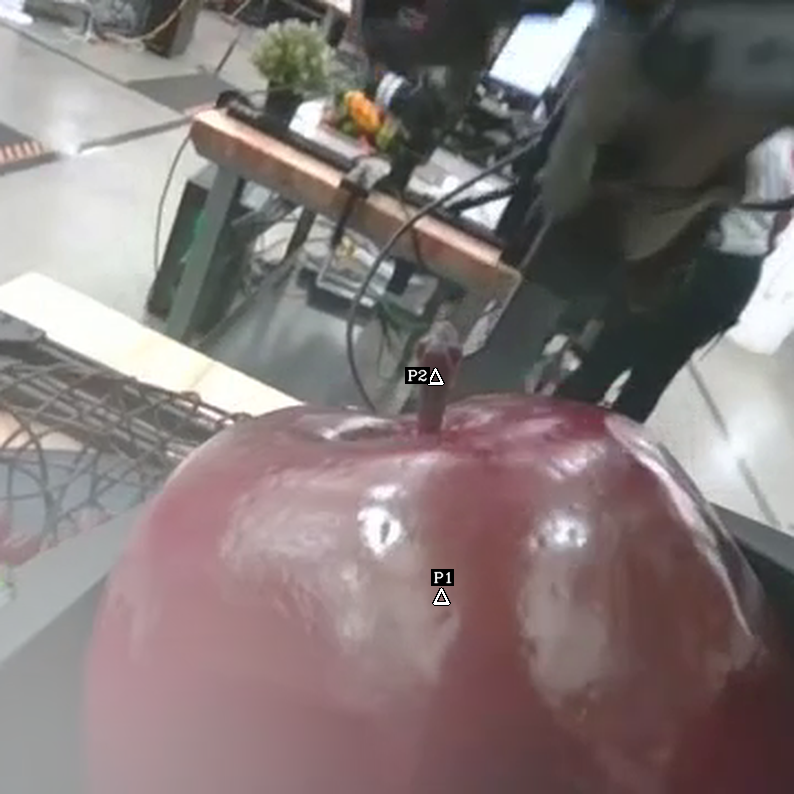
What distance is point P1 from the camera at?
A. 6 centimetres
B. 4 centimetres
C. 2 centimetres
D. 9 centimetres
A. 6 centimetres
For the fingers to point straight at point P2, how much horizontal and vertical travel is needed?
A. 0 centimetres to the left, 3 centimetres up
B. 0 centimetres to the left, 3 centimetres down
A. 0 centimetres to the left, 3 centimetres up
